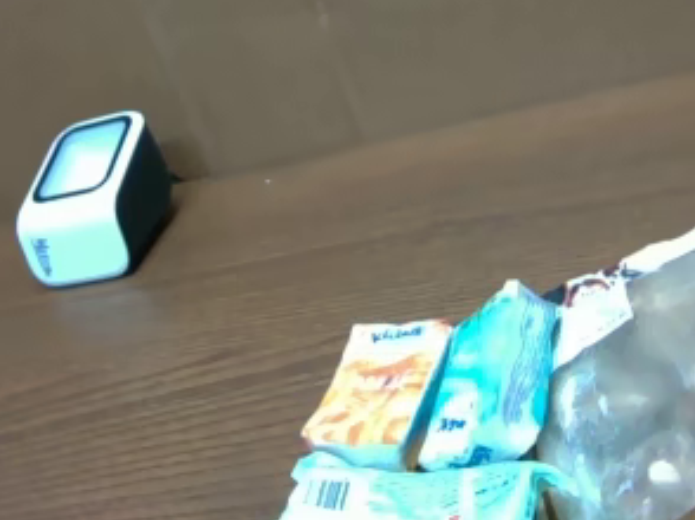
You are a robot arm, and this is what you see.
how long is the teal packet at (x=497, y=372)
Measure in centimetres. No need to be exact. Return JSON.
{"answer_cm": 8}
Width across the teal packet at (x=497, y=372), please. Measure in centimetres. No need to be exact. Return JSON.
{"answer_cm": 4}
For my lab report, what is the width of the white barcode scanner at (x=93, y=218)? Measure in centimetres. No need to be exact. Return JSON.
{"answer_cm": 12}
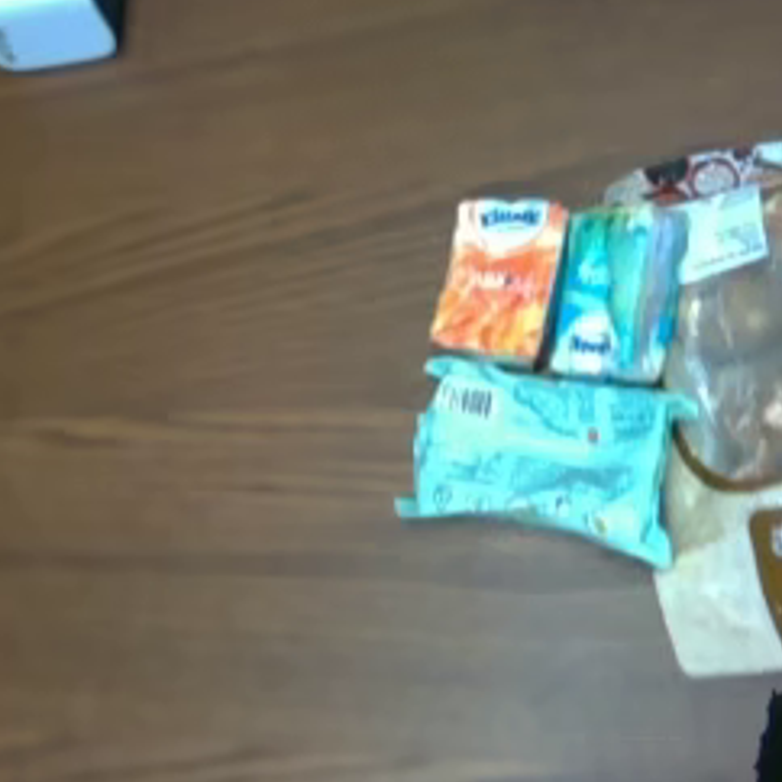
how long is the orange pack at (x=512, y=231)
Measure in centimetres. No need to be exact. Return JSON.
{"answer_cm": 8}
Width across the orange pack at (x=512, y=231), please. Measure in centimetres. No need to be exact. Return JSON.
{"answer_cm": 5}
